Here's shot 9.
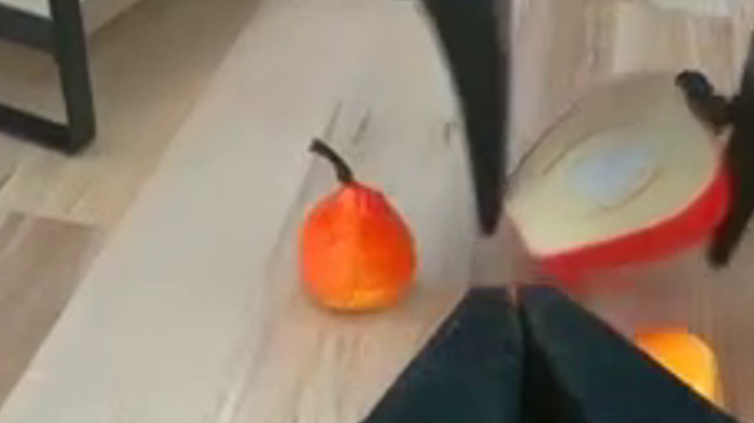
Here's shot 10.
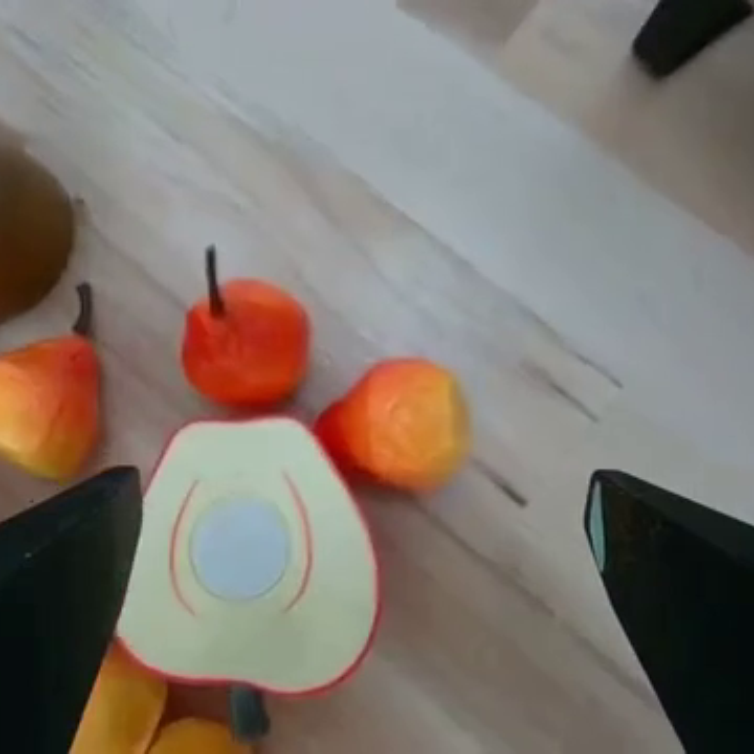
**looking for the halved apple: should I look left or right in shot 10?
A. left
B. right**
A

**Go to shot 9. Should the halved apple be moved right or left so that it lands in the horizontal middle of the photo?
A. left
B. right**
A

